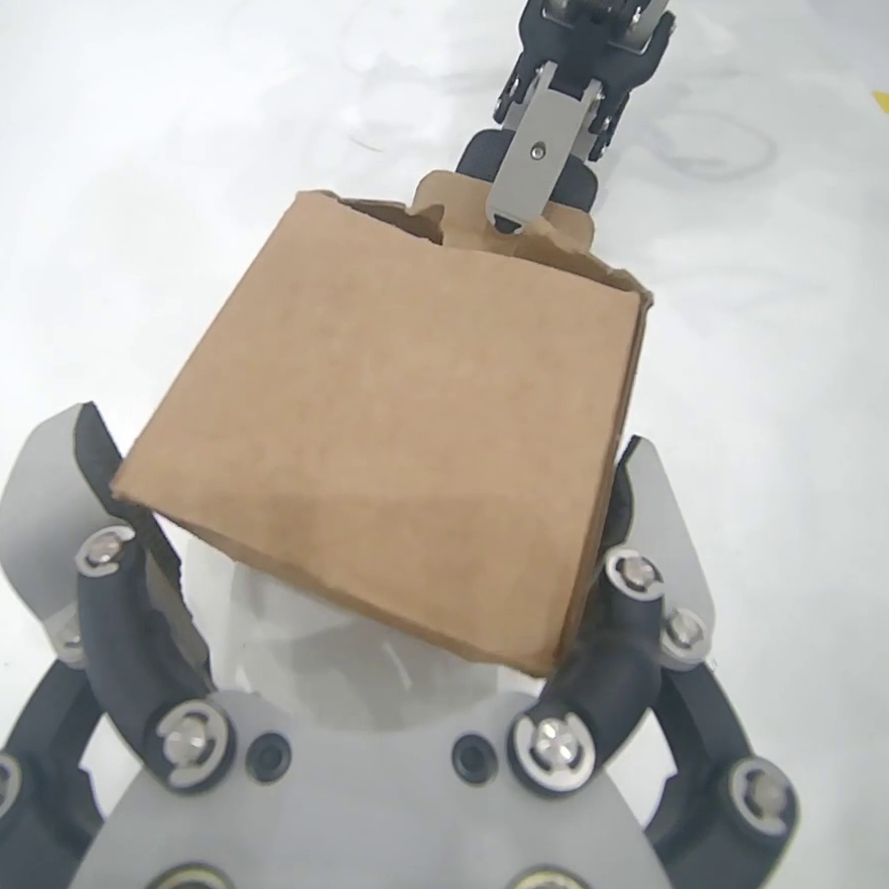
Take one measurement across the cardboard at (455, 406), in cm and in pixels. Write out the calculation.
Physical size ≈ 8.5 cm
Edges: (222, 309), (611, 472)
Size in the image = sqrt((611 - 222)^2 + (472 - 309)^2) = 422 px
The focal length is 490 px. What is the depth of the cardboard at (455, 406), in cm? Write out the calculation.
Depth = focal length * physical size / size in the image = 490 * 8.5 / 422 = 9.9 cm
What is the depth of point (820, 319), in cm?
19.9
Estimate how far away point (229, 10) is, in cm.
30.5
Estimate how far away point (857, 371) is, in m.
0.188
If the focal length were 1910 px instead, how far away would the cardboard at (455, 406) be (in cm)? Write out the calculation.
Depth = focal length * physical size / size in the image = 1910 * 8.5 / 422 = 38.5 cm
